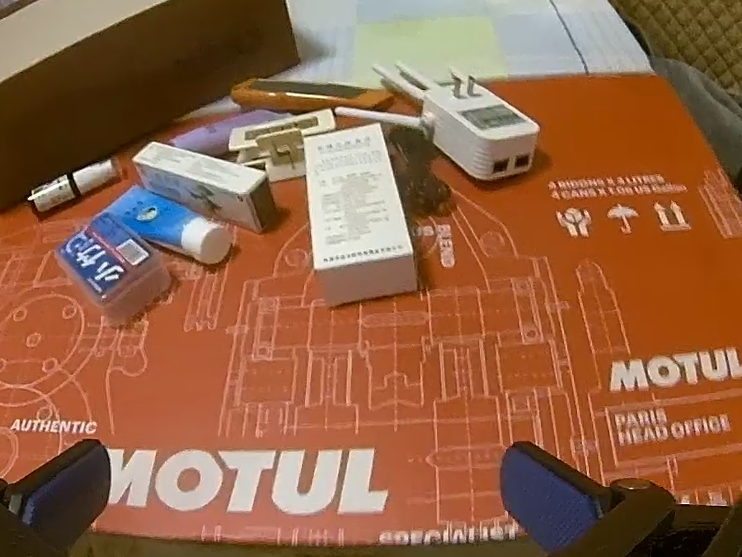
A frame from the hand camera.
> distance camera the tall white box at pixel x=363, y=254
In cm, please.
36.2
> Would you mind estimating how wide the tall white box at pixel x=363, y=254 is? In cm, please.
5.9
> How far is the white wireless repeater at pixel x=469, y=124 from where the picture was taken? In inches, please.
16.1
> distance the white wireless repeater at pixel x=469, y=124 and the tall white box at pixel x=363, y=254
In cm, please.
13.4
